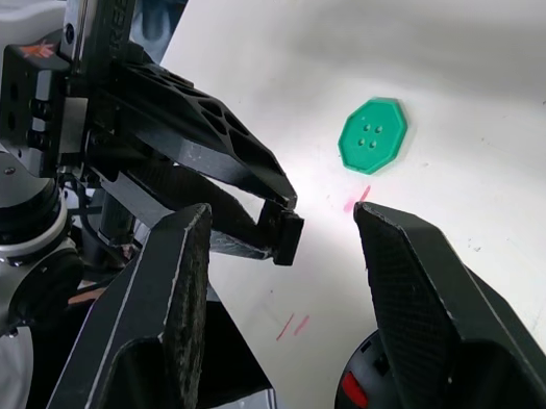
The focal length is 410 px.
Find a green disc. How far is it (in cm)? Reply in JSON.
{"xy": [373, 131], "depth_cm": 23.2}
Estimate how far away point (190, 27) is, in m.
0.53
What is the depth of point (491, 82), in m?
0.19
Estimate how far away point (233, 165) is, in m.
0.11
